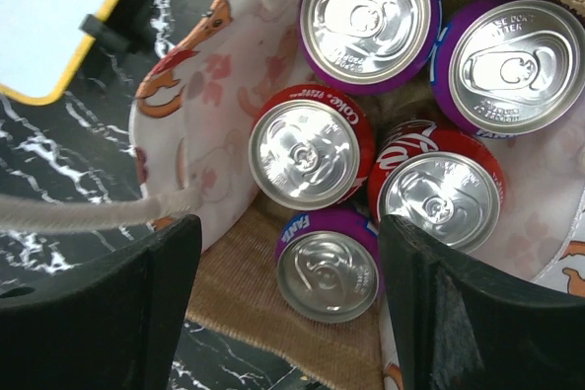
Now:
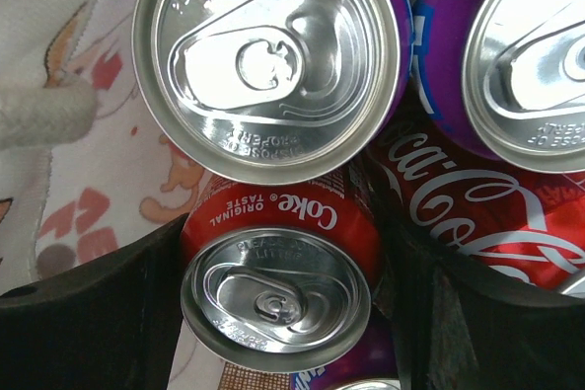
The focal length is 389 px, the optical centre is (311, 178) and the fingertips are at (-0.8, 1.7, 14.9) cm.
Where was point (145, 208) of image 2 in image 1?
[240, 92]
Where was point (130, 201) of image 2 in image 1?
[237, 82]
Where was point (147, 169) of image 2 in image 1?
[253, 71]
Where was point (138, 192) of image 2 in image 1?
[242, 80]
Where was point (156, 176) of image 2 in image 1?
[254, 79]
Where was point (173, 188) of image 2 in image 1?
[257, 93]
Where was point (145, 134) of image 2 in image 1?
[263, 49]
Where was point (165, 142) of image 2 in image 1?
[268, 62]
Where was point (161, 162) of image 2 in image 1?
[260, 73]
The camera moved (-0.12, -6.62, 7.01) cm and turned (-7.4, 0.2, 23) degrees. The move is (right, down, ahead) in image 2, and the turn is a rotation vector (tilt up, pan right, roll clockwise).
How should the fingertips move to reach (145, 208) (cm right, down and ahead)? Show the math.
Match in image 1: (240, 92)
Lens distortion: small
With the camera's turn undone = (240, 92) rotated by (7.4, -0.2, -23) degrees = (197, 75)
Shift in y = 75 - 208 = -133 px
Pixels from centre = 75 - 178 = -103 px
Depth = (focal length * move down - pixels from centre * move ahead) / shift = (389 * (-6.62) - (-103) * 7.01) / (-133) = (-2575.18 - (-722.03)) / (-133) = -1853.15 / (-133) = 13.9 cm
Right of the camera = (x - centre x) * depth / focal length = (145 - 311) * 13.9 / 389 = -5.9 cm
Down from the camera = (y - centre y) * depth / focal length = (208 - 178) * 13.9 / 389 = 1.1 cm
Offset = (right, down, depth) - fingertips = (-5.9, 1.1, 13.9) - (-0.8, 1.7, 14.9) = (-5.1, -0.6, -1.0) cm
If I closed now, would that point be between the fingertips? no
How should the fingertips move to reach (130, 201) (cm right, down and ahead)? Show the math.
Match in image 1: (237, 82)
Lens distortion: small
With the camera's turn undone = (237, 82) rotated by (7.4, -0.2, -23) degrees = (190, 67)
Shift in y = 67 - 201 = -134 px
Pixels from centre = 67 - 178 = -111 px
Depth = (focal length * move down - pixels from centre * move ahead) / shift = (389 * (-6.62) - (-111) * 7.01) / (-134) = (-2575.18 - (-778.11)) / (-134) = -1797.07 / (-134) = 13.4 cm
Right of the camera = (x - centre x) * depth / focal length = (130 - 311) * 13.4 / 389 = -6.2 cm
Down from the camera = (y - centre y) * depth / focal length = (201 - 178) * 13.4 / 389 = 0.8 cm
Offset = (right, down, depth) - fingertips = (-6.2, 0.8, 13.4) - (-0.8, 1.7, 14.9) = (-5.4, -0.9, -1.5) cm
If I closed now, would that point be between the fingertips? no
